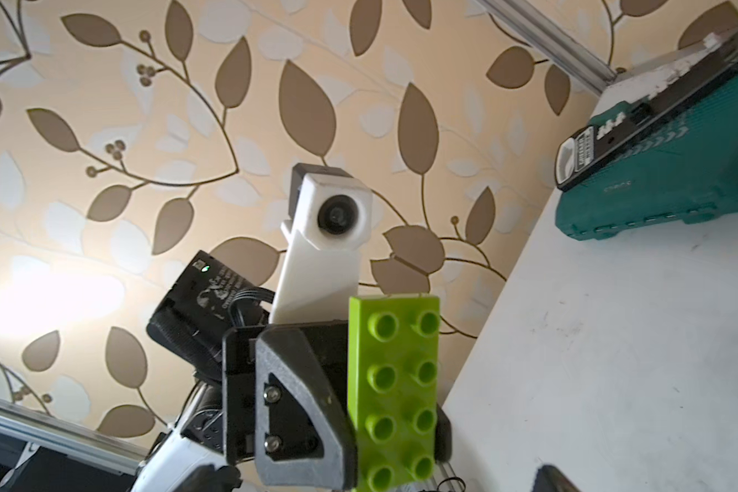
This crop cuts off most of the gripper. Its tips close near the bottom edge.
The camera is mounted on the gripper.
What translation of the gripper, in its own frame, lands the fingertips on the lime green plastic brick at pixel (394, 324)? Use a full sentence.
The gripper-frame move from the fingertips to the lime green plastic brick is 5 mm right, 19 mm up and 44 mm forward.
